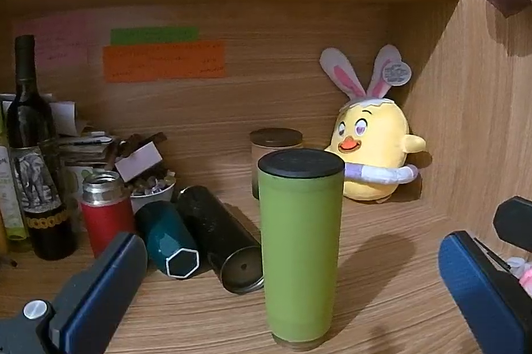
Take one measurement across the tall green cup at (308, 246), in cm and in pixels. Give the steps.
True span: about 6.1 cm
Opposite edges: (261, 246), (339, 246)
Apparent span = 339 - 261 = 78 px
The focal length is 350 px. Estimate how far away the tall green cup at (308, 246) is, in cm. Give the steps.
Distance = focal length * true span / apparent span = 350 * 6.1 / 78 = 27.4 cm
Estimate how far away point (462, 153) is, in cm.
50.4
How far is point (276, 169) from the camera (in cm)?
24.5
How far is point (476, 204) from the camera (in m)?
0.475
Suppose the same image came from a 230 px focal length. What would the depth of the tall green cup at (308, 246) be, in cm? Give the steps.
Distance = focal length * true span / apparent span = 230 * 6.1 / 78 = 18.0 cm
